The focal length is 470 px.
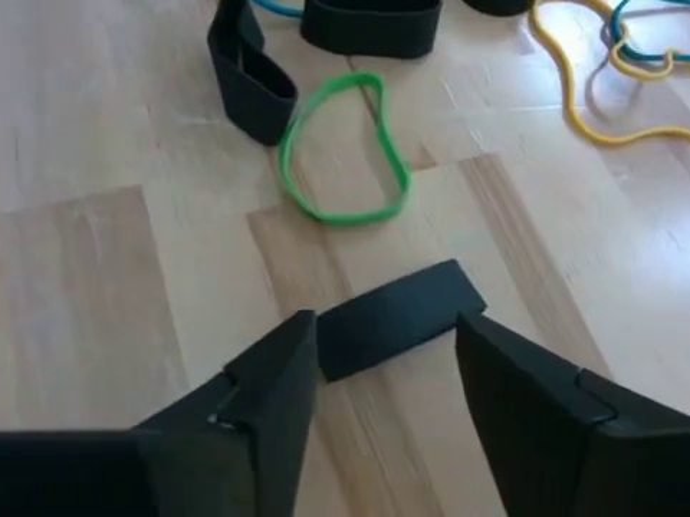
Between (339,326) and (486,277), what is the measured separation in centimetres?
5.8

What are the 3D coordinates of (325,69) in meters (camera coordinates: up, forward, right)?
(0.076, 0.189, -0.008)

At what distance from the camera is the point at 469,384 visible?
0.097 metres

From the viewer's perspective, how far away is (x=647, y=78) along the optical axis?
21.3cm

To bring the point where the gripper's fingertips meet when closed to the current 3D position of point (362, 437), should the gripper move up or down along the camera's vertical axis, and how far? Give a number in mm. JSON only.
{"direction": "down", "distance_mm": 35}

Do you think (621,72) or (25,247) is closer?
(25,247)

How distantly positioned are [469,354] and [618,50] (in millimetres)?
197

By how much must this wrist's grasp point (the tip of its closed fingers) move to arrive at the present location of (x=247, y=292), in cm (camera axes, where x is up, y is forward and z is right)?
(0.7, 4.2, -4.3)

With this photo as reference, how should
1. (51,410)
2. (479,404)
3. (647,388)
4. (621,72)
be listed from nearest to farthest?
(479,404) → (51,410) → (647,388) → (621,72)

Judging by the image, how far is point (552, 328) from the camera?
16.1 cm

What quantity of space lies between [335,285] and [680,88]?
0.628 feet

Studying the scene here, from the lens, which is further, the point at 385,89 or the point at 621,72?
the point at 621,72

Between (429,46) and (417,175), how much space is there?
60mm

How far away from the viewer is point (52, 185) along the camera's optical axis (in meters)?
0.155

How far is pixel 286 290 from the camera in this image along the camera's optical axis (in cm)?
15.3

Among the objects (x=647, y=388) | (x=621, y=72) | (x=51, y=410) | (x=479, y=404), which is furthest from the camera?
(x=621, y=72)

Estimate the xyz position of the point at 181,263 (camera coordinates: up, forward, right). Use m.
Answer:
(-0.002, 0.152, -0.052)

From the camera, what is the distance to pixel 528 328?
0.524 feet

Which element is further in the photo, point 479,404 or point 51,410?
point 51,410

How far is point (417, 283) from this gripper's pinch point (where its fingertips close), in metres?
0.040

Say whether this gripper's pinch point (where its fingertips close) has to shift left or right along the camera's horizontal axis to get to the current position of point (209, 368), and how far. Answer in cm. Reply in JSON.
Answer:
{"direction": "left", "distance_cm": 5.3}

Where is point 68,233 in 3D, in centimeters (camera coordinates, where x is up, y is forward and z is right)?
(0.8, 15.1, -8.8)

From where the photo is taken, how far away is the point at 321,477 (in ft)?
0.440

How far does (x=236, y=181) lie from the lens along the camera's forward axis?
165 mm

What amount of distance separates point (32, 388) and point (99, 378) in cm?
1.8

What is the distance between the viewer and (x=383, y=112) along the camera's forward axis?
18.2cm

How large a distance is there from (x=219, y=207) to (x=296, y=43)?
0.081 metres
